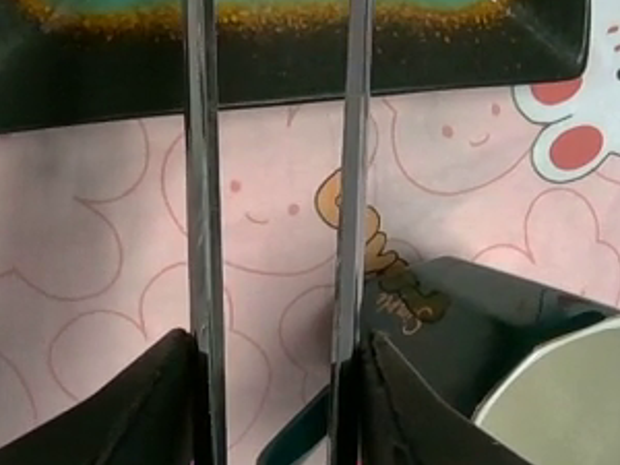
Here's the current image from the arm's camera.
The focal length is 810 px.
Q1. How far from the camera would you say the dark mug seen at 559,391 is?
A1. 20 cm

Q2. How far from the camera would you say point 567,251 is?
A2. 32 cm

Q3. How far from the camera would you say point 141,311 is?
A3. 27 cm

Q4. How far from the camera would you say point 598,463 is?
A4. 21 cm

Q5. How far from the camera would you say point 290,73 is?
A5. 25 cm

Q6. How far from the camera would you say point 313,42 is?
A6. 25 cm

